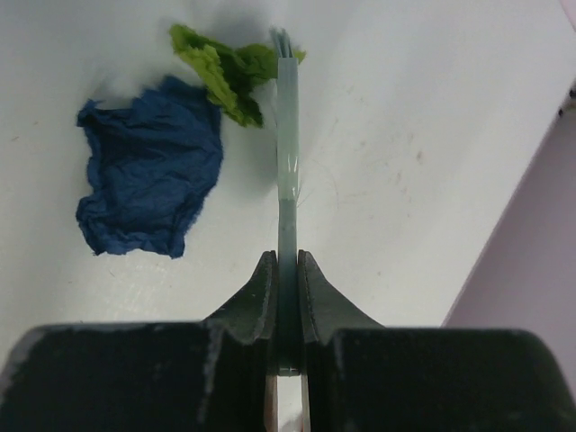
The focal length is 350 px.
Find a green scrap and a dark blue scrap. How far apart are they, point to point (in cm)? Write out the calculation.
Green scrap: pixel (230, 72), depth: about 23.9 cm
Dark blue scrap: pixel (155, 162), depth: about 24.1 cm
Difference in the image plane: about 8.0 cm
Depth difference = 24.1 - 23.9 = 0.2 cm
Straight-line distance = sqrt(difference in the image plane^2 + depth difference^2) = sqrt(8.0^2 + 0.2^2) = 8.0 cm
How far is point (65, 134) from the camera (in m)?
0.219
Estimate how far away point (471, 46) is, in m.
0.347
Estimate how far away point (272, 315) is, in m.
0.083
